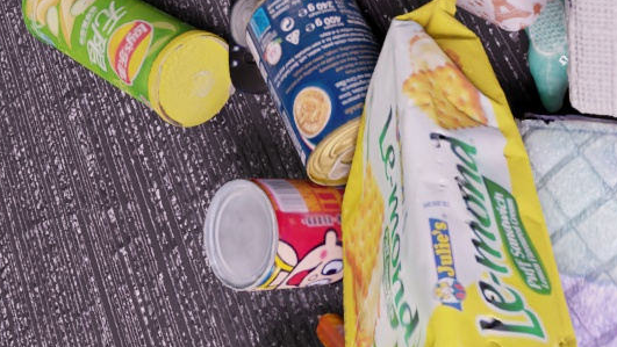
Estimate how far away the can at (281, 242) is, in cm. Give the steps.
Opposite edges: (203, 234), (340, 234)
Actual size ~ 8.4 cm
Size in pixels = 340 - 203 = 137 px
Focal length ~ 1070 px
Depth = focal length * actual size / size in pixels = 1070 * 8.4 / 137 = 65.6 cm
